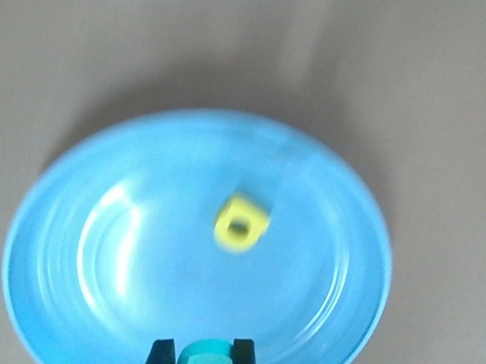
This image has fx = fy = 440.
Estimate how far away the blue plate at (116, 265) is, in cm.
21.1
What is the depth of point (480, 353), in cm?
29.3
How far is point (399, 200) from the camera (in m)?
0.23
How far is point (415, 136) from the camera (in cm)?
21.6
